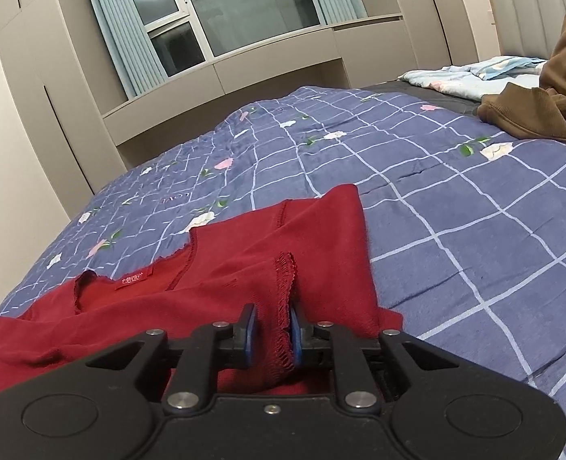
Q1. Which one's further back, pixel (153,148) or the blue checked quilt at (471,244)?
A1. pixel (153,148)

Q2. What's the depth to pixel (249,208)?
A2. 33.1 cm

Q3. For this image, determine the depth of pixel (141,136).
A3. 161.3 cm

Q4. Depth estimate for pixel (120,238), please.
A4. 43.3 cm

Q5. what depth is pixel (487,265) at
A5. 14.8 cm

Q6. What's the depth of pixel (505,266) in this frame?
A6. 14.2 cm

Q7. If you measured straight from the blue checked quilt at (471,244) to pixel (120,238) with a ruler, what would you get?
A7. 46.4 cm

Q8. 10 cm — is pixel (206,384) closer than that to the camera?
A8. yes

